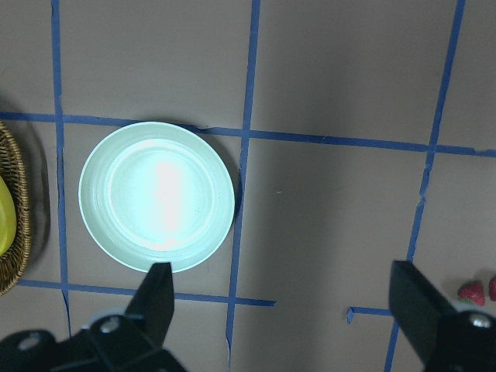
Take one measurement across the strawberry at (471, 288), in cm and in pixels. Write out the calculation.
Physical size ≈ 2.9 cm
Opposite edges: (471, 281), (471, 302)
Apparent size = 302 - 281 = 21 px
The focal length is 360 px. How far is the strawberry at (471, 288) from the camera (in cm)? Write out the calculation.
Depth = focal length · physical size / apparent size = 360 · 2.9 / 21 = 49.7 cm
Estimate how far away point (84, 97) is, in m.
0.452
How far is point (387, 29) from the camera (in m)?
0.429
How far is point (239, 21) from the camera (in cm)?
43.0
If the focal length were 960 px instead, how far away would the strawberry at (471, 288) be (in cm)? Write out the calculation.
Depth = focal length · physical size / apparent size = 960 · 2.9 / 21 = 132.6 cm
